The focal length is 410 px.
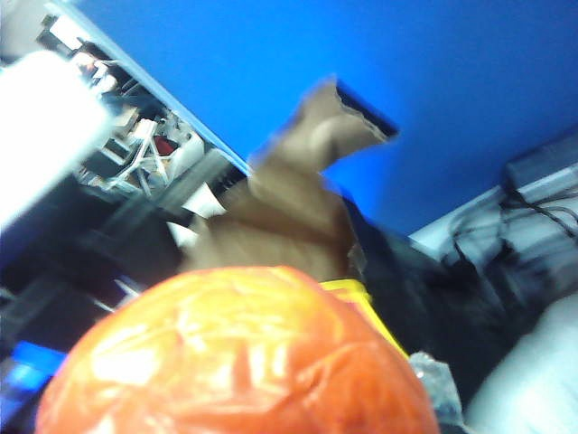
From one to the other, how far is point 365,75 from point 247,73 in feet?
0.342

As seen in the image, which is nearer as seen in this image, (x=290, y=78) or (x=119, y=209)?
(x=119, y=209)

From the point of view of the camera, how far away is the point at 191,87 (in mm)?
378

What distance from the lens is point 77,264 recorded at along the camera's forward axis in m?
0.155

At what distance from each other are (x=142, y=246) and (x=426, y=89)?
0.308 meters

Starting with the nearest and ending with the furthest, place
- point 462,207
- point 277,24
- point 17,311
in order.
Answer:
point 17,311 < point 277,24 < point 462,207

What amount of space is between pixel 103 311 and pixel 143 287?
0.016 meters

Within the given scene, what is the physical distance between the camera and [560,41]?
359 millimetres

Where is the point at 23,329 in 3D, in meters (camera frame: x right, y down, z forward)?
(-0.089, 0.037, 0.135)

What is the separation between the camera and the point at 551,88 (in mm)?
386

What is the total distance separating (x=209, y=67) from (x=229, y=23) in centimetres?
4.3

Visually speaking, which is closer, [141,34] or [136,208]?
[136,208]

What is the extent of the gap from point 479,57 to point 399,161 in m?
0.118

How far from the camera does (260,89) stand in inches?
14.81

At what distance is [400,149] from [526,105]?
0.401ft

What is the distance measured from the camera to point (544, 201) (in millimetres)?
408

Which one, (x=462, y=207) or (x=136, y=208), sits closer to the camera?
(x=136, y=208)

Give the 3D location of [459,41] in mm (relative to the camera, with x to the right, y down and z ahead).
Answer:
(140, -148, 351)

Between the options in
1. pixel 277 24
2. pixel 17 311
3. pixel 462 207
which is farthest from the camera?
pixel 462 207

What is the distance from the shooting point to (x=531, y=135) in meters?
0.417

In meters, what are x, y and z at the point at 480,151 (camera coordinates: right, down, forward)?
(0.192, -0.066, 0.425)

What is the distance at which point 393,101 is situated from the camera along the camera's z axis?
1.255 feet

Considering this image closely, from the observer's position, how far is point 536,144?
16.72 inches
